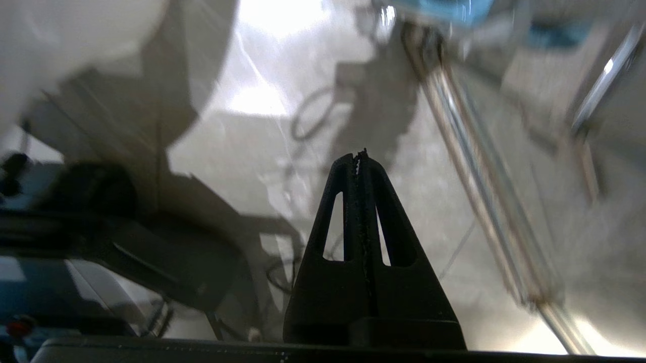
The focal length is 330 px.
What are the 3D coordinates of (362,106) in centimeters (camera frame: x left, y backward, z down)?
(-5.7, -50.3, -11.8)

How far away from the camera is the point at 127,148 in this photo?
53.7 cm

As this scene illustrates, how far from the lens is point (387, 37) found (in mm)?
467

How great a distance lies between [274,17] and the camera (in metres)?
0.451

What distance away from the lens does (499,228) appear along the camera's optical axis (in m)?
0.541

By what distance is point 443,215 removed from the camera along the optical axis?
56.1 centimetres

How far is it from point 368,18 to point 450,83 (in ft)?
0.486

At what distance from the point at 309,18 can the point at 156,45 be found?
0.226 m

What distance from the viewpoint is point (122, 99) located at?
0.511 metres

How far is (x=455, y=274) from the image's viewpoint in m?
0.599

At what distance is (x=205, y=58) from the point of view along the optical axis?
0.474 meters

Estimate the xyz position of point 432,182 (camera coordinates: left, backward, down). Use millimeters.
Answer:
(-179, -542, 1)

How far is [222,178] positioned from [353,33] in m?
0.312

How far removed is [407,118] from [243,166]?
278 millimetres

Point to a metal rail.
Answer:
(474,167)
